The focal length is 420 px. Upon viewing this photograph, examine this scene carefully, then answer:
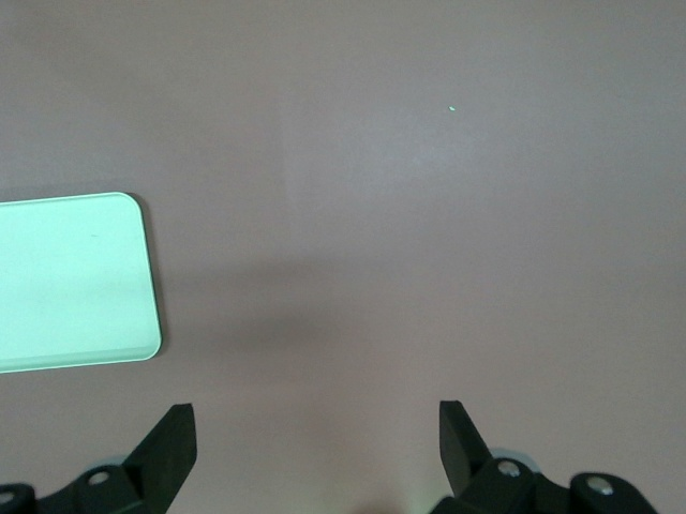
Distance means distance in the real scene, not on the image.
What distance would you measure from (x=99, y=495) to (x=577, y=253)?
68.6 cm

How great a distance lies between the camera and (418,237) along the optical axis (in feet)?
2.087

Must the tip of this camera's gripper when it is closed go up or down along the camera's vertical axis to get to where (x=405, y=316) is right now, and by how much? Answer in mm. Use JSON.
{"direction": "down", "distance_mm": 32}

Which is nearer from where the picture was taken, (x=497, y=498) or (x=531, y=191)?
(x=497, y=498)

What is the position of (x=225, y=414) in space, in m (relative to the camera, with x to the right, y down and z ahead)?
(-0.200, 0.260, 0.687)

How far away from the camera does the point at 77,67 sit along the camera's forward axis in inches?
23.49

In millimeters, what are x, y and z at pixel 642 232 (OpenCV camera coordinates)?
(457, -40, 633)

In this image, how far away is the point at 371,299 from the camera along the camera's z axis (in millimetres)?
653

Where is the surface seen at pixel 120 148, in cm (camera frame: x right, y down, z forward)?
(-33.6, -16.5, 61.5)

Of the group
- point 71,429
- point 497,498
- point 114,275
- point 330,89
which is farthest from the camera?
point 71,429

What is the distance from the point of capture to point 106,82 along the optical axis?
600mm

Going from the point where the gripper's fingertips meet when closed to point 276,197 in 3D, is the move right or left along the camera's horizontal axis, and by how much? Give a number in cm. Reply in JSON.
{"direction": "left", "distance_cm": 9.4}

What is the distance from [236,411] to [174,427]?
23.75 inches

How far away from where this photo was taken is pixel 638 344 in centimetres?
66.2

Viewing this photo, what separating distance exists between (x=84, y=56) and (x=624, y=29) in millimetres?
776

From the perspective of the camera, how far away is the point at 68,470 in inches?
27.82

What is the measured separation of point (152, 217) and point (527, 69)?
0.599 metres

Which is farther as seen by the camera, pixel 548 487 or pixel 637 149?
pixel 637 149

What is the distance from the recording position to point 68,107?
1.987 ft

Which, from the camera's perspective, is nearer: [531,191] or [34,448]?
[531,191]

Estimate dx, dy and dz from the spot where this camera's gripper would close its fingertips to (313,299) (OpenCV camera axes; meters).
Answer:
(-0.040, 0.004, 0.489)

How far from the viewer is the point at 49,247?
634 mm

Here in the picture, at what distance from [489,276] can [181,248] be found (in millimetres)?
480

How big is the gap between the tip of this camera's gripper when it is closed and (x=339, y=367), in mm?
522

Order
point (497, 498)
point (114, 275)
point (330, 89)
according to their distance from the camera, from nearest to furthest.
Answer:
point (497, 498)
point (330, 89)
point (114, 275)

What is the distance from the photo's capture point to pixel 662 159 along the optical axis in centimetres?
61.4

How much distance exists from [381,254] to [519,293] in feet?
0.746
